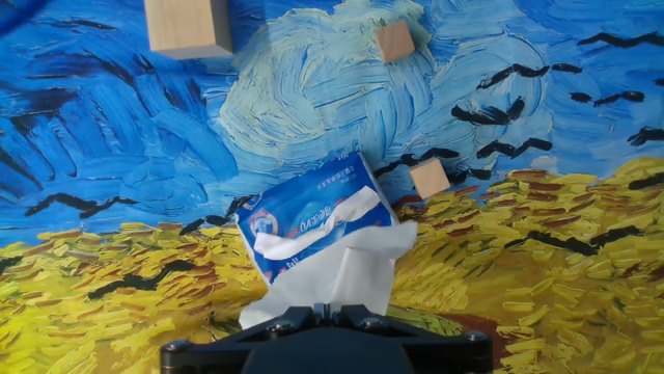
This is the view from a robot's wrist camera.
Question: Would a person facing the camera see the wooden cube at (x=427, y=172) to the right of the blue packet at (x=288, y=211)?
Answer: no

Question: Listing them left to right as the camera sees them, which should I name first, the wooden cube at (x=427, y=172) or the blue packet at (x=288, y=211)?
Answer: the blue packet

